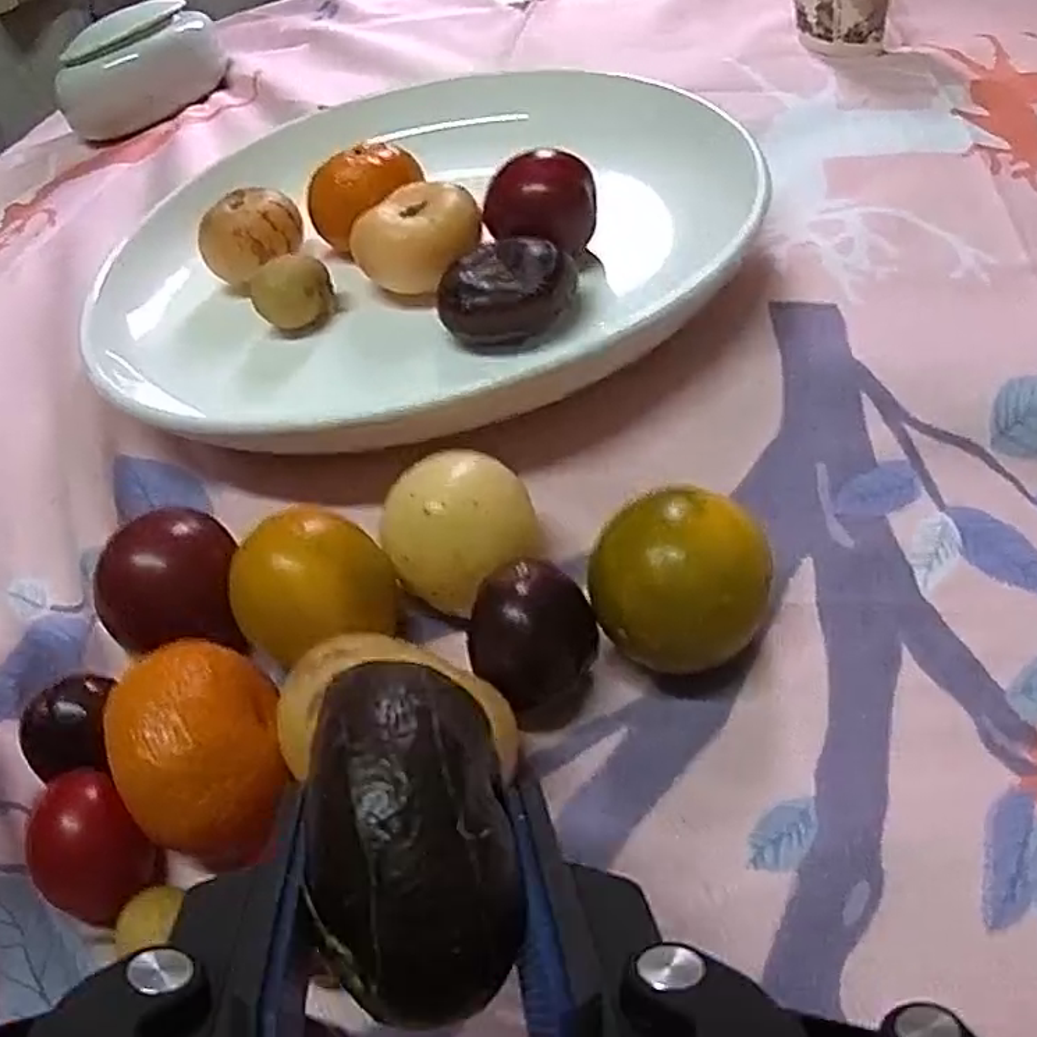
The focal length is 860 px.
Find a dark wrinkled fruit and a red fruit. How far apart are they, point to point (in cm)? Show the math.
Dark wrinkled fruit: pixel (409, 841), depth ~ 9.7 cm
Red fruit: pixel (540, 194), depth ~ 25.9 cm
Difference across the image ~ 16.5 cm
Depth difference = 25.9 - 9.7 = 16.2 cm
Total distance = sqrt(difference across the image**2 + depth difference**2) = sqrt(16.5**2 + 16.2**2) = 23.1 cm
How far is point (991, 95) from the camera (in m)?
0.30
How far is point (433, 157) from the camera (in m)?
0.35
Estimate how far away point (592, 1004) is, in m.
0.07
